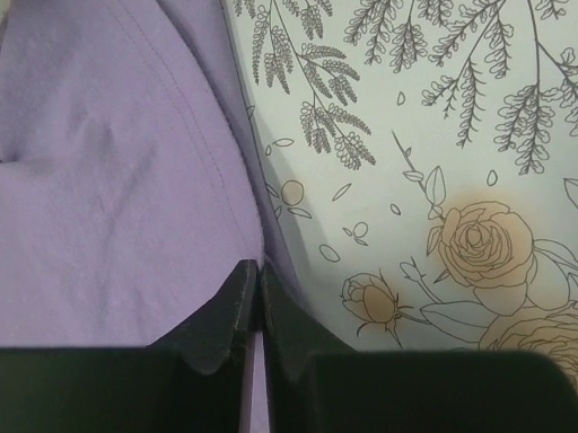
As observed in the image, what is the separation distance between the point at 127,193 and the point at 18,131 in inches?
2.68

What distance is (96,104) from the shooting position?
194 millimetres

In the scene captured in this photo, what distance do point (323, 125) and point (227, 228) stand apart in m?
0.054

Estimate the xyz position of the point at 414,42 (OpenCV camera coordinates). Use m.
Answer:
(0.040, -0.056, 0.144)

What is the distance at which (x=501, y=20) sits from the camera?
13.4 centimetres

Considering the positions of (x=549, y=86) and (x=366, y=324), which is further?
(x=366, y=324)

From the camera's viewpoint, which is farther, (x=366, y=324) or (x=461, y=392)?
(x=366, y=324)

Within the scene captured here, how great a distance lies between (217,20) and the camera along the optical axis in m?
0.172

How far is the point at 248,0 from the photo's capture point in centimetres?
16.8

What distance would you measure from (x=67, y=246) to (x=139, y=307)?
1.86 inches

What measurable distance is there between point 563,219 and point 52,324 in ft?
0.736

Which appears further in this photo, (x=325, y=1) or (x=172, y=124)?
(x=172, y=124)

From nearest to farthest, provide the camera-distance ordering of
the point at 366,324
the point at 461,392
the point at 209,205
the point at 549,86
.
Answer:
1. the point at 461,392
2. the point at 549,86
3. the point at 366,324
4. the point at 209,205

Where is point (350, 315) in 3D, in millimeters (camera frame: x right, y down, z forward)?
(21, 34, 154)

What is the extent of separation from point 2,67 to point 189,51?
9.3cm

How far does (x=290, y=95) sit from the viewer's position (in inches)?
6.36

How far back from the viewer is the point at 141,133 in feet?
0.616

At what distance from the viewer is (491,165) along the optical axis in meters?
0.136

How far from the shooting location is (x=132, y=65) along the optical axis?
186 mm

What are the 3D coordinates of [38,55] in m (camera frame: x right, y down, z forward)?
(-0.115, -0.074, 0.195)

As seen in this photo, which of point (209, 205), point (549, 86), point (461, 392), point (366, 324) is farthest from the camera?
point (209, 205)

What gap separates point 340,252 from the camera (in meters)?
0.155

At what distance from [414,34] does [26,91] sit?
0.172 metres
